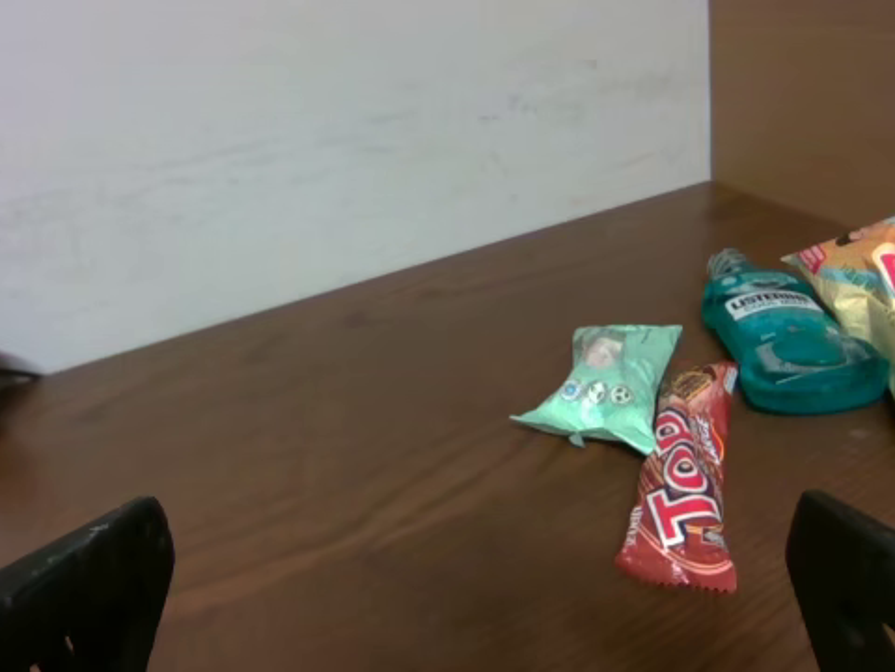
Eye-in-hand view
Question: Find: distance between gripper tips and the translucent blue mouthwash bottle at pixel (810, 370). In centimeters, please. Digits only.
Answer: 31.3

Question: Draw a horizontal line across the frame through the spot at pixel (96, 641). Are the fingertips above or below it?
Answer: above

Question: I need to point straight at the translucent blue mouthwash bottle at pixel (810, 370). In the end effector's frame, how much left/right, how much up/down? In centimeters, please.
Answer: right 19.0, down 9.0

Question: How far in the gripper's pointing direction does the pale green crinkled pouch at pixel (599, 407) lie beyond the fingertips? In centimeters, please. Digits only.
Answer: 22.9

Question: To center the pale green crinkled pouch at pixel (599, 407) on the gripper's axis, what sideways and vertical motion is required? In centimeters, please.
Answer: right 7.2, down 11.3

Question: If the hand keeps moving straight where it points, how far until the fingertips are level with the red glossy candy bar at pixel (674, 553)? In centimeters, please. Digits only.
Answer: 13.6

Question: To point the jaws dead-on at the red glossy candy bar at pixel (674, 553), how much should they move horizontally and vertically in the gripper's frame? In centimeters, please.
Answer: right 9.1, down 13.2

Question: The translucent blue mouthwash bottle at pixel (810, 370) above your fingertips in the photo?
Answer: yes

